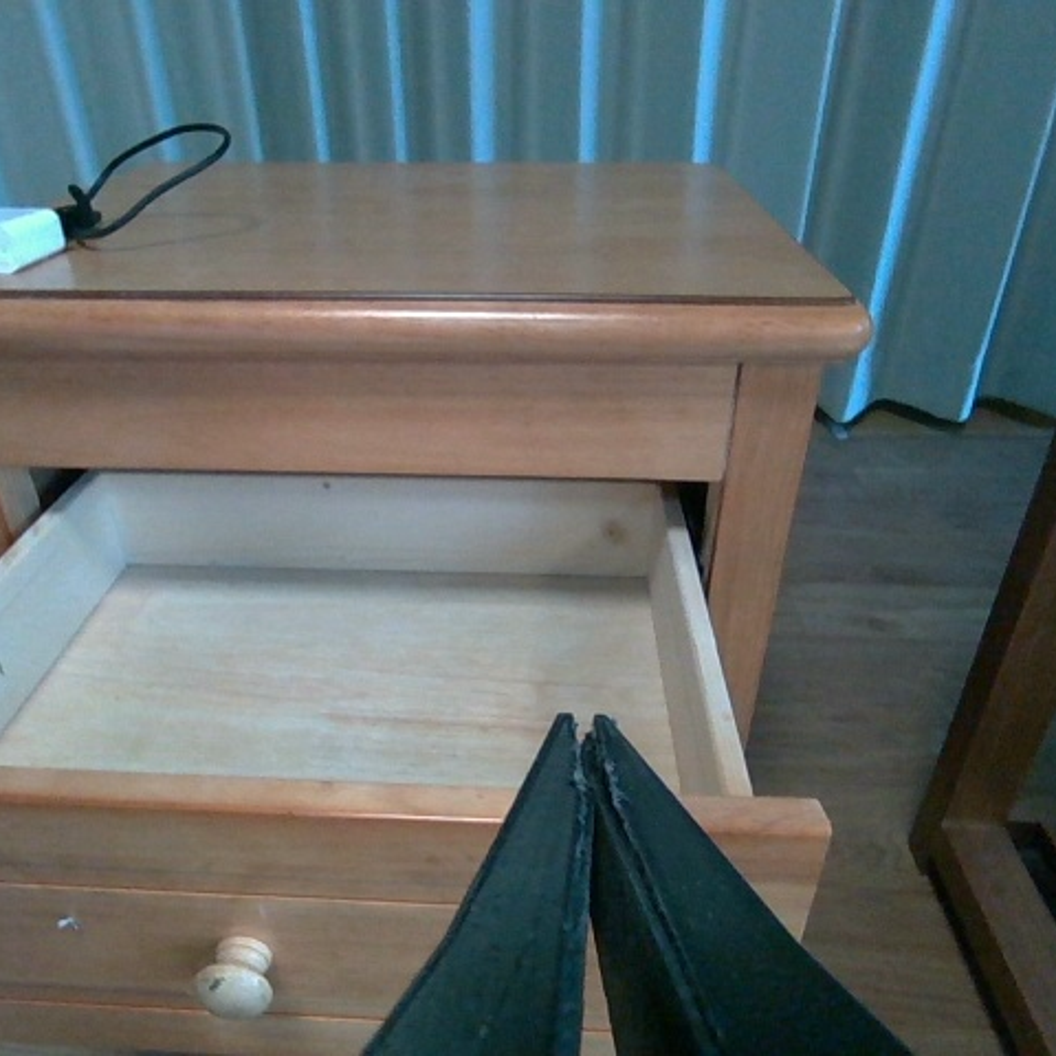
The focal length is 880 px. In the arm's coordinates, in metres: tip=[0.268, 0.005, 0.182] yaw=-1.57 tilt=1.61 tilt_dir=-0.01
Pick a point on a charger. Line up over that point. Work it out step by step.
Charger: at (1, 234)
Going straight down, the gripper lands: below the image
Error right in the image: about -0.244 m
Error up in the image: about 0.360 m
Image right, in the arm's axes = (cos(yaw), sin(yaw)) = (cos(-1.57), sin(-1.57)) = (0.001, -1.000)
Image up, in the arm's axes = (-sin(yaw), cos(yaw)) = (1.000, 0.001)
Move = error right * image right + error up * image up = -0.244 * (0.001, -1.000) + 0.360 * (1.000, 0.001) = (0.360, 0.244) m
Goal = tip + move = (0.268, 0.005) + (0.360, 0.244) = (0.628, 0.249) m
Distance to move = sqrt(0.360^2 + 0.244^2) = 0.435 m
Lined up before the move (within 0.02 m)? 0.435 >= 0.02, so no
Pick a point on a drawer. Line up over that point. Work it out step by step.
Drawer: at (315, 845)
Going straight down, the gripper lands: below the image
Error right in the image: about -0.067 m
Error up in the image: about 0.118 m
Image right, in the arm's axes = (cos(yaw), sin(yaw)) = (cos(-1.57), sin(-1.57)) = (0.001, -1.000)
Image up, in the arm's axes = (-sin(yaw), cos(yaw)) = (1.000, 0.001)
Move = error right * image right + error up * image up = -0.067 * (0.001, -1.000) + 0.118 * (1.000, 0.001) = (0.118, 0.067) m
Goal = tip + move = (0.268, 0.005) + (0.118, 0.067) = (0.386, 0.072) m
Distance to move = sqrt(0.118^2 + 0.067^2) = 0.136 m
Lined up before the move (within 0.02 m)? 0.136 >= 0.02, so no
